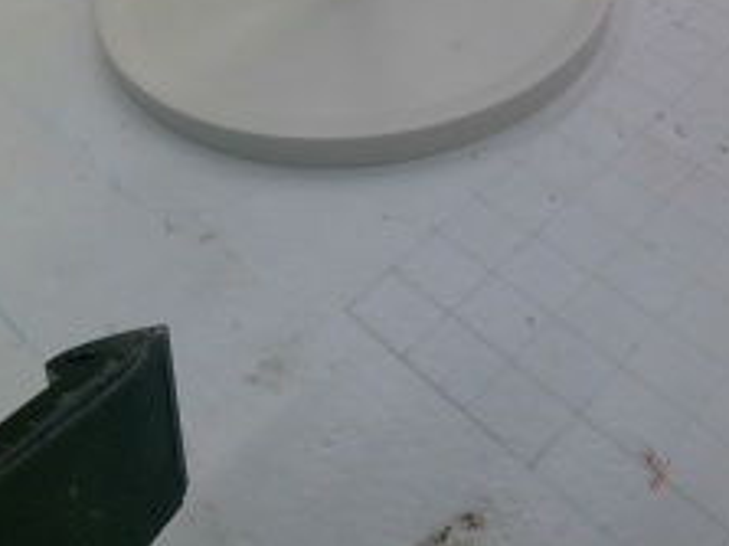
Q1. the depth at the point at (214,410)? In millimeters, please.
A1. The depth is 205 mm.

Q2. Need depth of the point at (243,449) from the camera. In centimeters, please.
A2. 19.7 cm from the camera.

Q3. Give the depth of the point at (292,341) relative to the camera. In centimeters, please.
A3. 21.4 cm.

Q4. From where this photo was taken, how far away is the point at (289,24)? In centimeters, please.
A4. The point at (289,24) sits about 28.4 cm away.

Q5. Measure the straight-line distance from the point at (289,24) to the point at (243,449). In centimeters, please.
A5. 16.8 cm

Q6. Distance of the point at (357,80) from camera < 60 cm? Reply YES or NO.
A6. YES.

